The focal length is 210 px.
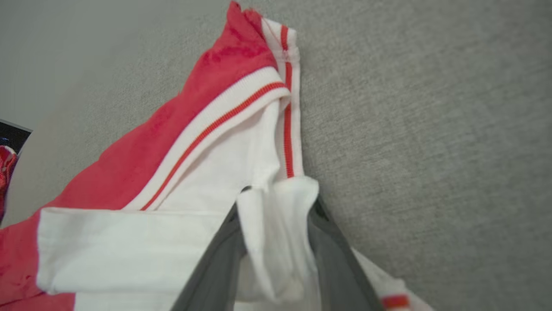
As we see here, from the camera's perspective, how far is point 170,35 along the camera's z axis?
0.578 feet

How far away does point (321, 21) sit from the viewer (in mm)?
109

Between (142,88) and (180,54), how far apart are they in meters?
0.045

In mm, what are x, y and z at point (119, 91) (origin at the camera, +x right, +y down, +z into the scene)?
(-148, -77, 196)

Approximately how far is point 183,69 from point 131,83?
2.97 inches

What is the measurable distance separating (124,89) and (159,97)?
0.066 m

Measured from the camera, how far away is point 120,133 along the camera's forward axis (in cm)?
17.4

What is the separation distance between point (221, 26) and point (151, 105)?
7.7cm

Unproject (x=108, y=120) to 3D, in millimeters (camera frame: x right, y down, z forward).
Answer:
(-152, -47, 189)

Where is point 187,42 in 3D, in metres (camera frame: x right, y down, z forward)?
(-0.067, -0.097, 0.157)

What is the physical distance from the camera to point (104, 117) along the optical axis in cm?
19.5

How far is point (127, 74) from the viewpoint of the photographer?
7.80 inches

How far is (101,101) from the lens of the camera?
210 millimetres

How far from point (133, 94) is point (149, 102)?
0.032m

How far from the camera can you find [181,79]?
14.8cm

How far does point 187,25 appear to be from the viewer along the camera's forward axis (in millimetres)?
167

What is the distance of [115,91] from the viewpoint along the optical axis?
20.0 cm
